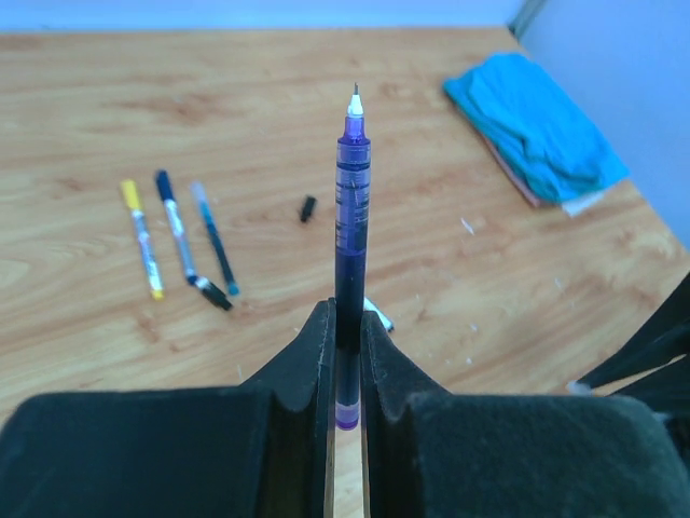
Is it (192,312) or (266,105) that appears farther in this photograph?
(266,105)

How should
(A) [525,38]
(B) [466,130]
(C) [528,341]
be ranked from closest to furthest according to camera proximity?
(C) [528,341] < (B) [466,130] < (A) [525,38]

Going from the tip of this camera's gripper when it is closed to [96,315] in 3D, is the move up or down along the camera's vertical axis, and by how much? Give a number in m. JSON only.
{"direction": "down", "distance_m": 0.030}

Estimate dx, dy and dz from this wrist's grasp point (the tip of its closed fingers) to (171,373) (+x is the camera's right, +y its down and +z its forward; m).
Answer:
(-0.161, 0.082, 0.228)

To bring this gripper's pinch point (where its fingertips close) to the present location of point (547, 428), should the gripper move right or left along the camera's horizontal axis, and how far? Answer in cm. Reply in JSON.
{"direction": "right", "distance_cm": 1.6}

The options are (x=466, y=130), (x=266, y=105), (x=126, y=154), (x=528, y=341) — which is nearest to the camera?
(x=126, y=154)

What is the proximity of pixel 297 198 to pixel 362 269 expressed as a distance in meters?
0.391

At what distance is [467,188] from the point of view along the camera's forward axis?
1.969 ft

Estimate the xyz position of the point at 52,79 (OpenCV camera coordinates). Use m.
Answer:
(-0.354, -0.217, 0.492)

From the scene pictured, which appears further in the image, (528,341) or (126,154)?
(528,341)

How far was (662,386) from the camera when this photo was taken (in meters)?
0.243

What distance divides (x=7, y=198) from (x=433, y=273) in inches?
18.04

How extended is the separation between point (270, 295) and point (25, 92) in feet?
1.202

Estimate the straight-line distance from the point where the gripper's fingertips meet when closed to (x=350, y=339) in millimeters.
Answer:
11

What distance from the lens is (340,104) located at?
0.610 metres

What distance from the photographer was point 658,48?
692 millimetres

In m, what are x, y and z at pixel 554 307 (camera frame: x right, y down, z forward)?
(0.262, 0.057, 0.541)

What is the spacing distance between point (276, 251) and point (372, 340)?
14.56 inches

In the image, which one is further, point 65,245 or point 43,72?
point 43,72

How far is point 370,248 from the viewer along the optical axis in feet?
1.652

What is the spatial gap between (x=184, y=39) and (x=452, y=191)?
0.432m

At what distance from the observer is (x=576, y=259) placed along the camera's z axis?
594 millimetres

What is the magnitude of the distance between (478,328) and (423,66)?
46.8 centimetres

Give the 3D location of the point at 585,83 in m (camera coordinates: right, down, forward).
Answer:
(0.455, -0.348, 0.808)

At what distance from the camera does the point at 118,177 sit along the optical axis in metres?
0.455

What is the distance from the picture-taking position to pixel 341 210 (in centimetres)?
12.3

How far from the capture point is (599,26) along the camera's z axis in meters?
0.762
